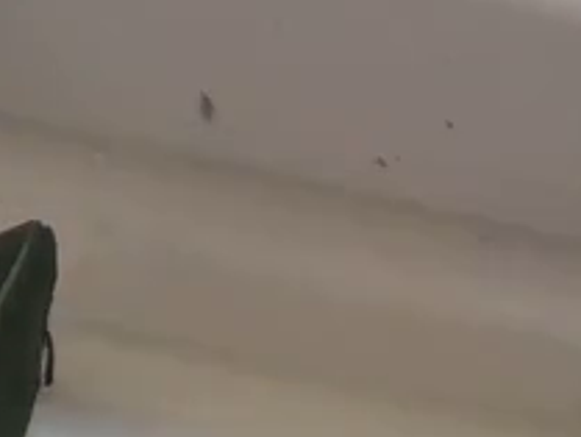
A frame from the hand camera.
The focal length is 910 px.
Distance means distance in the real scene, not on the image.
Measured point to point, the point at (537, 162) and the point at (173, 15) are 4.5 inches apart.
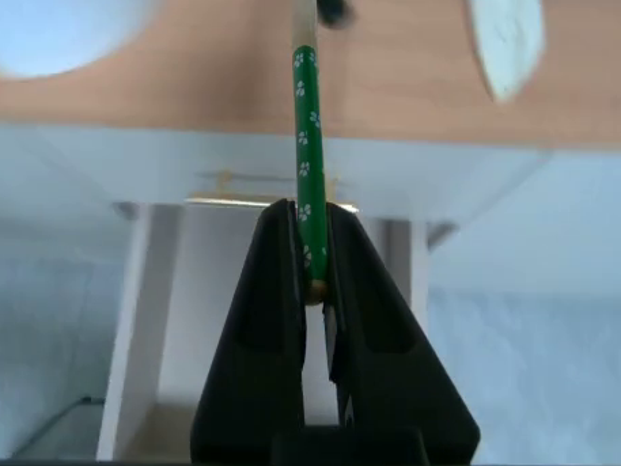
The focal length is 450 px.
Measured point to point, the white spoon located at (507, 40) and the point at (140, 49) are 9.5 inches apart.
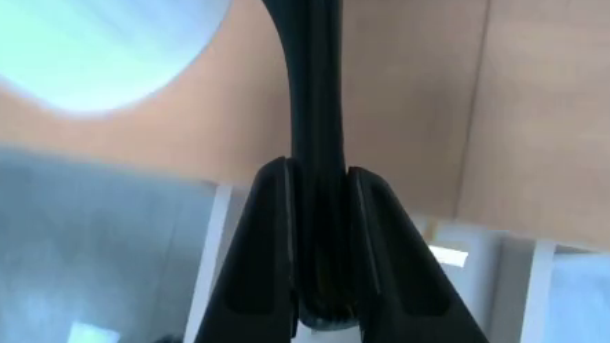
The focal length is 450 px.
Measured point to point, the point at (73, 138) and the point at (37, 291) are 40.6 inches apart.
